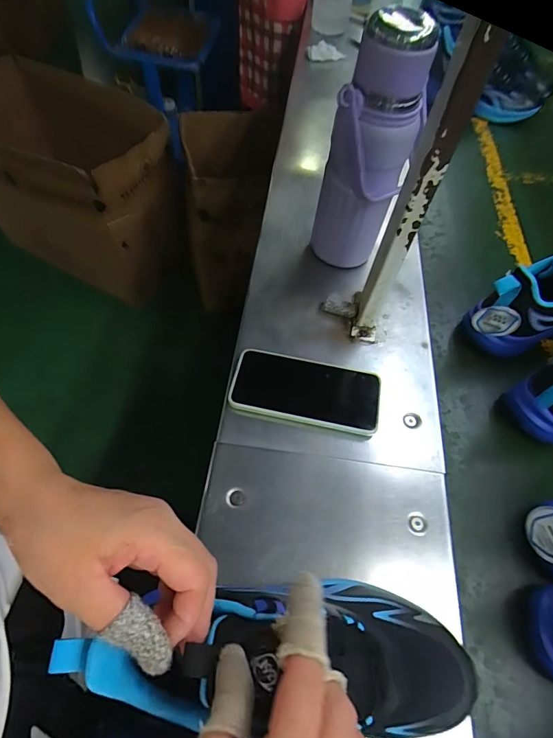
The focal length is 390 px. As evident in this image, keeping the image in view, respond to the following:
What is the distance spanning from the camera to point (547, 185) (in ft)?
2.46

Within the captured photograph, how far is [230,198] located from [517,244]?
0.70 m

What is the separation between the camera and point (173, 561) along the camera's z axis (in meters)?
0.21

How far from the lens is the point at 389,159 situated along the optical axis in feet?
1.38

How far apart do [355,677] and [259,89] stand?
61.36 inches

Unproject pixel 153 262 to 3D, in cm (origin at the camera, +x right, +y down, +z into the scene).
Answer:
(-39.6, -34.1, 126.8)

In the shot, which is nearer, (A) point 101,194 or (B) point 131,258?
(A) point 101,194

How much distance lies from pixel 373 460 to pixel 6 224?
5.088 feet

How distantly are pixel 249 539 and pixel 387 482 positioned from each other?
149mm

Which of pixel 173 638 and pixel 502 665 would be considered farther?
pixel 502 665

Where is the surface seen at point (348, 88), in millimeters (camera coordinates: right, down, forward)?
(70, -273, 387)

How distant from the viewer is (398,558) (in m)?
0.36

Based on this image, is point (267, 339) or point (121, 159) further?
point (121, 159)

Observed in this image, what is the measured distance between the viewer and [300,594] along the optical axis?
0.21 m

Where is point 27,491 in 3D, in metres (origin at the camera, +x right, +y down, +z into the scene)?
(-0.134, 0.066, 0.210)

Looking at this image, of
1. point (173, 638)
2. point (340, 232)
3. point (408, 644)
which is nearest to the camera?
point (173, 638)

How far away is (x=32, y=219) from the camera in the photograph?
125.6 centimetres

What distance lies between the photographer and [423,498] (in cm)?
39.3

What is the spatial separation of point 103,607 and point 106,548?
28mm

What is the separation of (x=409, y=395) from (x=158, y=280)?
108.3 cm

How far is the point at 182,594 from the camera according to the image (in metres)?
0.21

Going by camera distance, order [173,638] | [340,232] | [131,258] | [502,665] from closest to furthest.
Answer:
[173,638], [502,665], [340,232], [131,258]

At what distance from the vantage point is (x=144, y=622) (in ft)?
0.66
